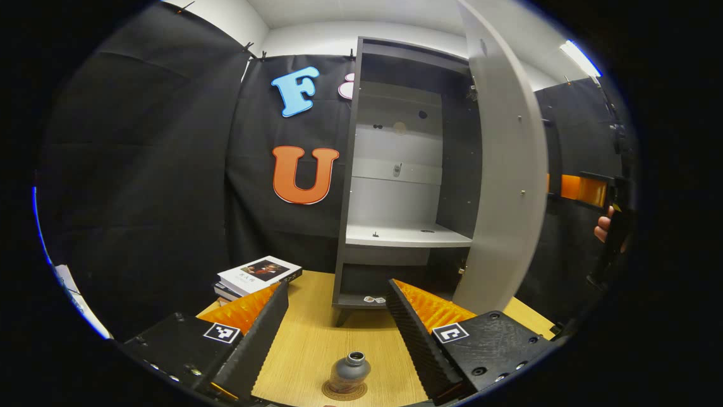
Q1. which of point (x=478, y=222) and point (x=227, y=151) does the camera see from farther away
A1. Point (x=227, y=151)

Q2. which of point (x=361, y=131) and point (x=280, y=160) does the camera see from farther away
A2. Point (x=280, y=160)

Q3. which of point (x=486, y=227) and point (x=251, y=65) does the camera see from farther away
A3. Point (x=251, y=65)

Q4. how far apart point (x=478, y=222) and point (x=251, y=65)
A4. 50 inches

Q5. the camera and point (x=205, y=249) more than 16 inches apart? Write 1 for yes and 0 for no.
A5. 1

